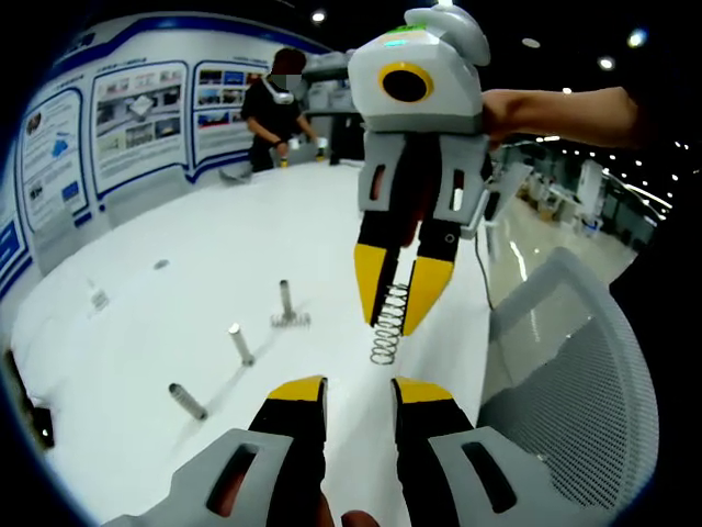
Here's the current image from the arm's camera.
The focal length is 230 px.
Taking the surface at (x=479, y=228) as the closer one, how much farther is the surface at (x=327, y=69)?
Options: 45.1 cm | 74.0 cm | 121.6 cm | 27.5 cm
121.6 cm
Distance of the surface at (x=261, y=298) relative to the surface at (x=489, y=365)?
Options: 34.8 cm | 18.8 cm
34.8 cm
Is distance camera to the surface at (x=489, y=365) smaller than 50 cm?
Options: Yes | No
Yes
